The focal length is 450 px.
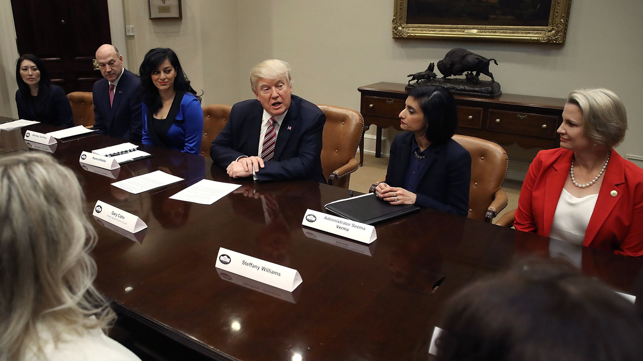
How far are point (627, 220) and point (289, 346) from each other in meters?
1.41

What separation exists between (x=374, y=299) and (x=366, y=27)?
4278 mm

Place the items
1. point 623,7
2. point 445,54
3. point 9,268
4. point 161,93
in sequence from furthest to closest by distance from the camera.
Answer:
1. point 445,54
2. point 623,7
3. point 161,93
4. point 9,268

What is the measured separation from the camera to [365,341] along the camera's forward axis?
39.7 inches

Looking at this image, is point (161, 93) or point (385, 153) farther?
point (385, 153)

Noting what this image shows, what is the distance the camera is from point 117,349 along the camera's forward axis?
2.56ft

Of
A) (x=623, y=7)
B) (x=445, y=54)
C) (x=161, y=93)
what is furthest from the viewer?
(x=445, y=54)

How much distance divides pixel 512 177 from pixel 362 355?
4.14 metres

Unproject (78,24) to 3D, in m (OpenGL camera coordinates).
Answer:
(-2.91, 1.87, -5.43)

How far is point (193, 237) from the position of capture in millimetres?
1524

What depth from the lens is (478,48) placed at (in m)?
4.44

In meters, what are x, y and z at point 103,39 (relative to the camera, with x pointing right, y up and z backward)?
(-2.67, 1.74, -5.58)

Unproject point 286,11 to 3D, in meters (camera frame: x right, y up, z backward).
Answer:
(-0.41, 2.01, -5.40)

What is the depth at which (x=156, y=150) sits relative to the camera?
2662 millimetres

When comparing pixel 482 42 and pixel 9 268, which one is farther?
pixel 482 42

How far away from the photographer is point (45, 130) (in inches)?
125

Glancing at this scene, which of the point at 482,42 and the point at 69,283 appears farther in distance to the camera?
the point at 482,42

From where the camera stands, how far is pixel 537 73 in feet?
13.8

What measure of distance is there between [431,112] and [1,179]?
1.77m

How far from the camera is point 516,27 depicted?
4.16m

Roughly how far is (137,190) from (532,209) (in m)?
1.71

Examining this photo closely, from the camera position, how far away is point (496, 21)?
13.9ft

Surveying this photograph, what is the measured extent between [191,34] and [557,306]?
5451 mm
